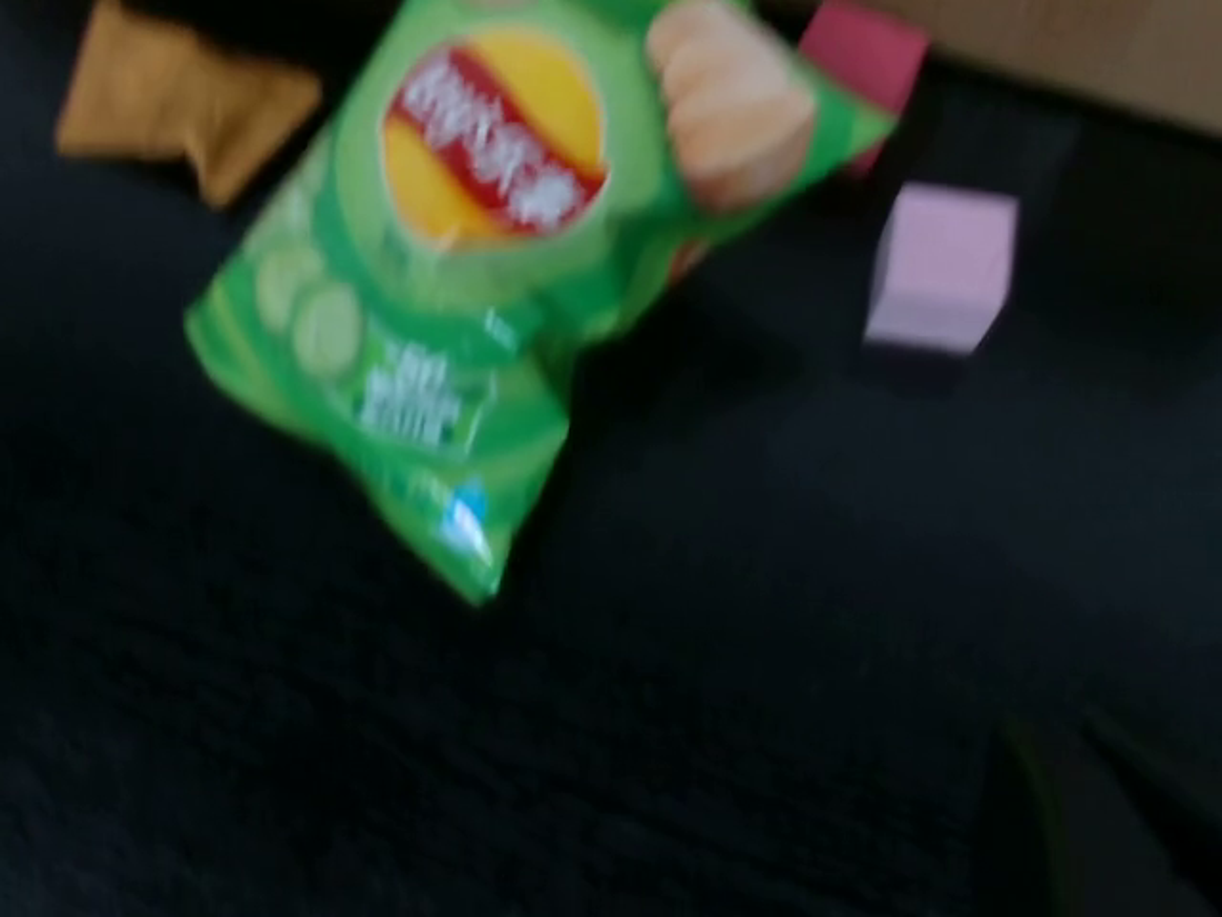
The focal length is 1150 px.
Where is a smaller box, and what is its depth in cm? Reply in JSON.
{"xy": [944, 266], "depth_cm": 37.0}
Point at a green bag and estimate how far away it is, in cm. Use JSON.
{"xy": [527, 163], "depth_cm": 31.8}
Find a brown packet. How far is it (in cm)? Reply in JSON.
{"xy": [159, 94], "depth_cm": 42.0}
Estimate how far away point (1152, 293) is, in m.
0.405
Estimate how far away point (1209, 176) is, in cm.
42.1
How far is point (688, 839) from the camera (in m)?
0.340
